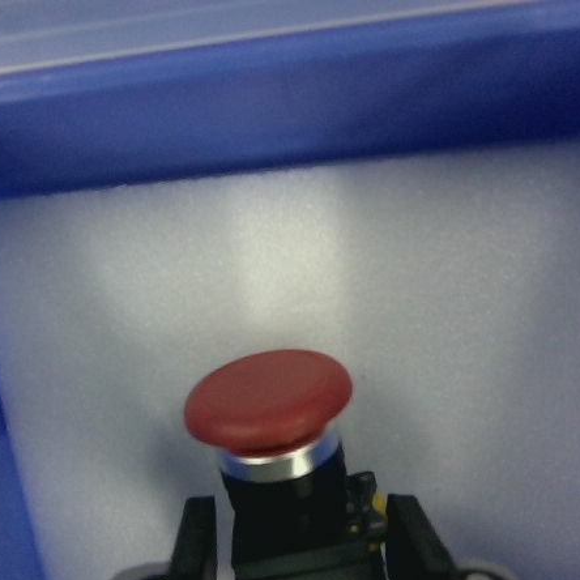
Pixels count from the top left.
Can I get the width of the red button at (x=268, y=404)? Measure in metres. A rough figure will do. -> 0.04 m
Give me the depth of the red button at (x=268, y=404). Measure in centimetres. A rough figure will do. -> 13 cm
